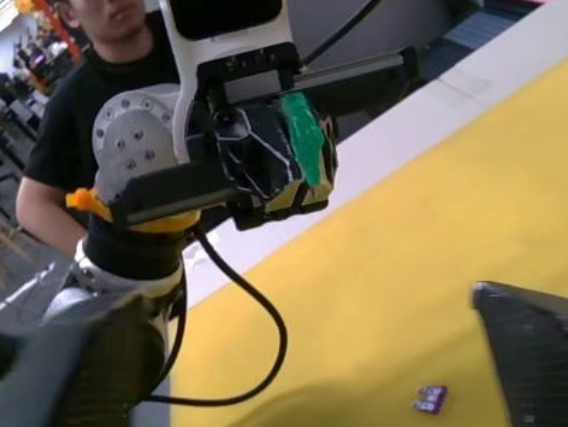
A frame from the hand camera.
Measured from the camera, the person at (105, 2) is eight hundred seventy millimetres away.
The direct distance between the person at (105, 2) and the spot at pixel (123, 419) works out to eight hundred ninety-nine millimetres.
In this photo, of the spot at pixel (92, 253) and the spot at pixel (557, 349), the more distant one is the spot at pixel (92, 253).
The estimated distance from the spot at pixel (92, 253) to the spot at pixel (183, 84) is one hundred fifty-five millimetres.
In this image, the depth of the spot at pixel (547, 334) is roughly seventy-nine millimetres.
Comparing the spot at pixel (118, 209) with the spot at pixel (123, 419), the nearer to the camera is the spot at pixel (123, 419).
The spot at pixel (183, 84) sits two hundred eleven millimetres from the camera.
